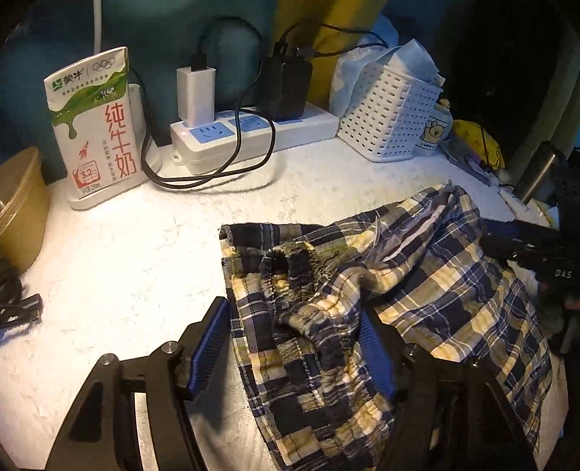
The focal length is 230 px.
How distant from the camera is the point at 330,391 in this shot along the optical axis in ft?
0.296

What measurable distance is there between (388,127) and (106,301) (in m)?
0.293

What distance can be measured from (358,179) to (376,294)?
0.482ft

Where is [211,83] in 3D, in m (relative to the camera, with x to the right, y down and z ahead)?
(-0.071, -0.139, 0.172)

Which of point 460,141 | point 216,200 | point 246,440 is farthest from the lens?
point 460,141

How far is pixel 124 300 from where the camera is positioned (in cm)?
10.9

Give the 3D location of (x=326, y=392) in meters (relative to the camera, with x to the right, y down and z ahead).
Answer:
(0.017, 0.072, 0.090)

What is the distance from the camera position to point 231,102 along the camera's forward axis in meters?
0.216

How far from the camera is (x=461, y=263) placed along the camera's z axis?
128 millimetres

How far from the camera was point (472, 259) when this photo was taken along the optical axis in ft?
0.431

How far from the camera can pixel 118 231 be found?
137mm

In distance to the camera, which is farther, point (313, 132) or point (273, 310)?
point (313, 132)

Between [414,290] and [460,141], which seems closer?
[414,290]

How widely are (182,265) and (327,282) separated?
8.8 centimetres

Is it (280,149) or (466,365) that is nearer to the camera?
(466,365)

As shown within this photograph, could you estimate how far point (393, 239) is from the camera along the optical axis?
0.404 feet

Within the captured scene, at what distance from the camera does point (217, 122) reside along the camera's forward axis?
0.666 feet

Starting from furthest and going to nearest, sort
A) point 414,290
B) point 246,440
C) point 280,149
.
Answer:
point 280,149, point 414,290, point 246,440

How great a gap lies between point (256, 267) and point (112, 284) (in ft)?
0.312

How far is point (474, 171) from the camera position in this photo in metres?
0.315

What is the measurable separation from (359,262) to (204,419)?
111 millimetres

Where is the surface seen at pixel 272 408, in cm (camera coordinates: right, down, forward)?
(-0.8, 7.7, 8.3)

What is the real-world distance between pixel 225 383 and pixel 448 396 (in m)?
0.100
